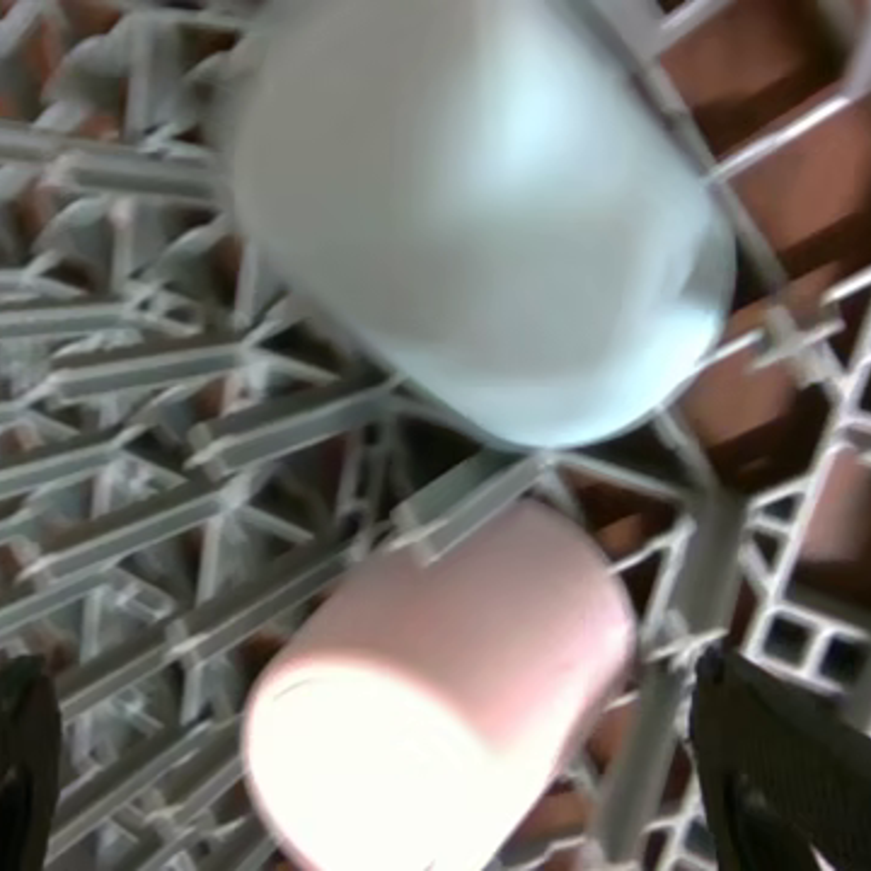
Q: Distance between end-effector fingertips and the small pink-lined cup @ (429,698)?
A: 5.3 centimeters
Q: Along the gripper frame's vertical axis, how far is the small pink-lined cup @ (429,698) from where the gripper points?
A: down by 3.4 centimeters
